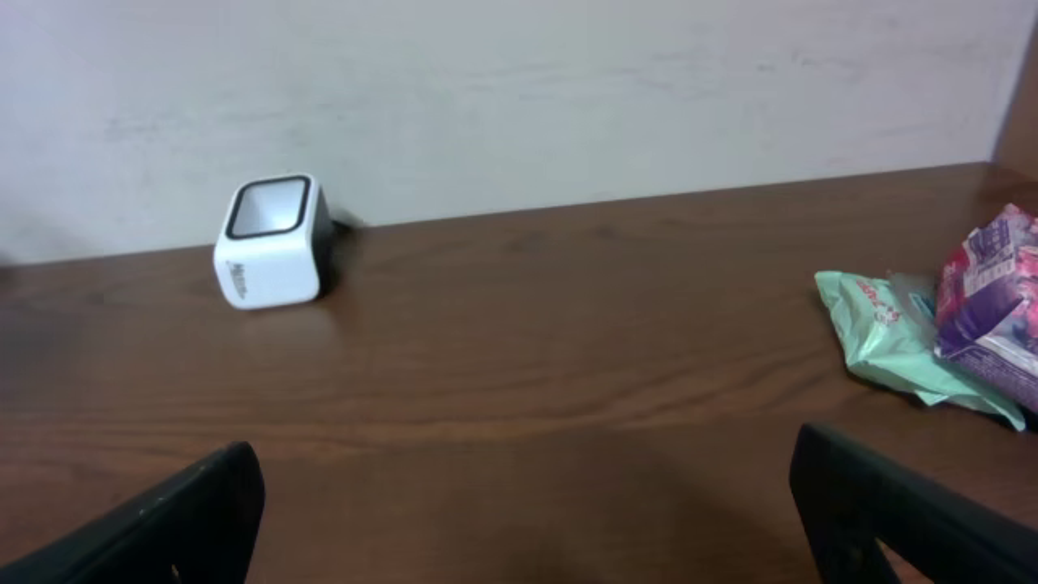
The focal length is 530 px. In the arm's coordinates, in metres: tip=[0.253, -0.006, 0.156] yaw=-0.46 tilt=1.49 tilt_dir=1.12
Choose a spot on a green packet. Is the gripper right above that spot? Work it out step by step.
Green packet: pixel (881, 310)
Going straight down, the gripper lands: below the picture
Gap right in the picture ≈ 0.222 m
Gap up in the picture ≈ 0.224 m
Picture right, in the arm's axes = (cos(yaw), sin(yaw)) = (cos(-0.46), sin(-0.46)) = (0.896, -0.444)
Picture up, in the arm's axes = (-sin(yaw), cos(yaw)) = (0.444, 0.896)
Move = gap right × picture right + gap up × picture up = 0.222 × (0.896, -0.444) + 0.224 × (0.444, 0.896) = (0.298, 0.102) m
Target = tip + move = (0.253, -0.006) + (0.298, 0.102) = (0.551, 0.096) m
Distance to move = √(0.298² + 0.102²) = 0.315 m
Lined up (within 0.02 m)? 0.315 ≥ 0.02, so no
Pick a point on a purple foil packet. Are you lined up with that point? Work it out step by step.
Purple foil packet: pixel (985, 322)
Going straight down, the gripper lands: below the picture
Gap right in the picture ≈ 0.239 m
Gap up in the picture ≈ 0.170 m
Picture right, in the arm's axes = (cos(yaw), sin(yaw)) = (cos(-0.46), sin(-0.46)) = (0.896, -0.444)
Picture up, in the arm's axes = (-sin(yaw), cos(yaw)) = (0.444, 0.896)
Move = gap right × picture right + gap up × picture up = 0.239 × (0.896, -0.444) + 0.170 × (0.444, 0.896) = (0.290, 0.046) m
Target = tip + move = (0.253, -0.006) + (0.290, 0.046) = (0.543, 0.040) m
Distance to move = √(0.290² + 0.046²) = 0.294 m
Lined up (within 0.02 m)? 0.294 ≥ 0.02, so no
